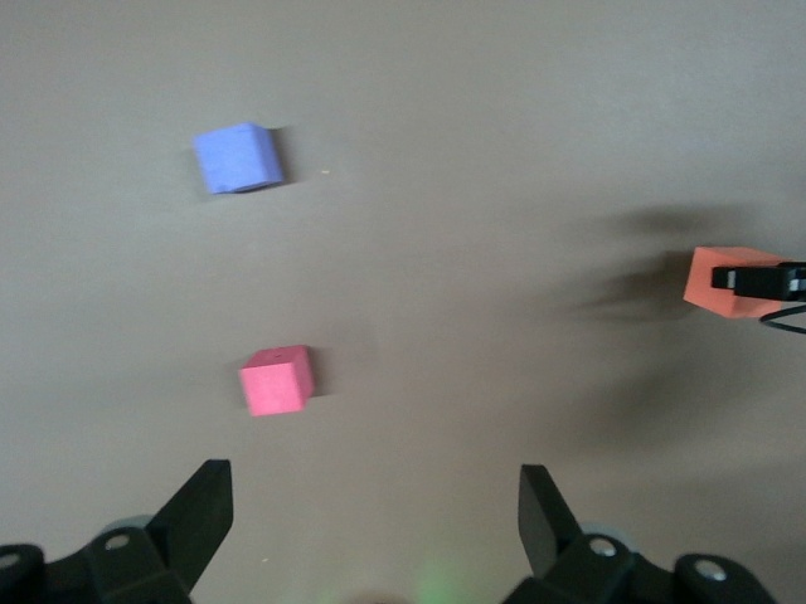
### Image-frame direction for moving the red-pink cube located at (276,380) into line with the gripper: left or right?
right

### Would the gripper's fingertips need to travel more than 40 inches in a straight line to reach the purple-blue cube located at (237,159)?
nope

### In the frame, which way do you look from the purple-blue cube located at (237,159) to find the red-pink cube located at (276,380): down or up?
down

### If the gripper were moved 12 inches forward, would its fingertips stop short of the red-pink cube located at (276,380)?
yep

